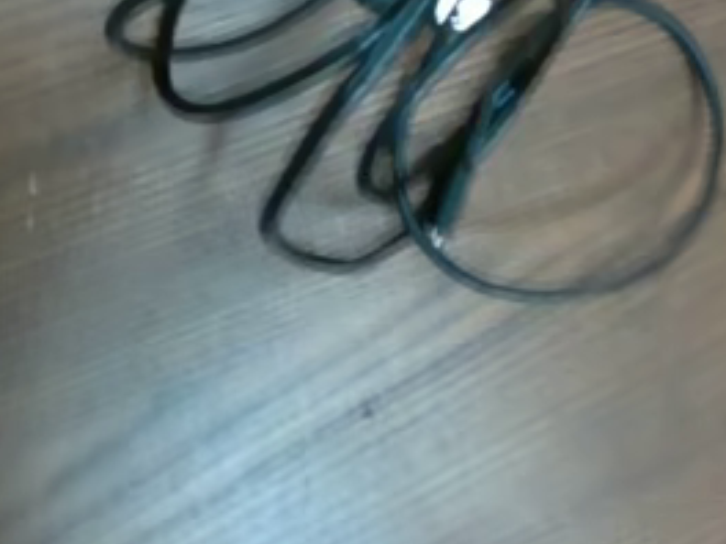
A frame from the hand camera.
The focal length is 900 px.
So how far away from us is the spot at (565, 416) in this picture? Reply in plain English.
It's 34.2 cm away.
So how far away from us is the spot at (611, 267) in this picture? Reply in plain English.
It's 32.9 cm away.
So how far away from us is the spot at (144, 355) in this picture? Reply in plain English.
It's 29.0 cm away.
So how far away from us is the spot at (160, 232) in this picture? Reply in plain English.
It's 28.0 cm away.
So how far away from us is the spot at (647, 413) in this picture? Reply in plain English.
It's 35.2 cm away.
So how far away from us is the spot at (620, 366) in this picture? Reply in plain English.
It's 34.2 cm away.
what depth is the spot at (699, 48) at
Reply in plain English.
Roughly 31.2 cm.
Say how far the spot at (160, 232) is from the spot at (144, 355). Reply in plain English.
4.2 cm
